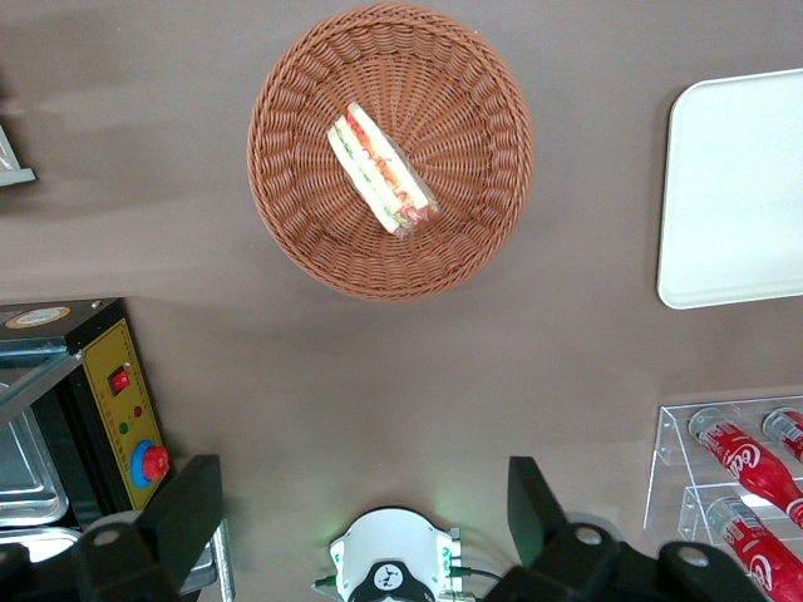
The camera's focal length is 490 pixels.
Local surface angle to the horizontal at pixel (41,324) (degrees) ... 90
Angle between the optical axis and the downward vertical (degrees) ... 21
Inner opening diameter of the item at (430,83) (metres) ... 0.27
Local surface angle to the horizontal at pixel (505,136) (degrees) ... 63
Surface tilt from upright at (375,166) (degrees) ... 48
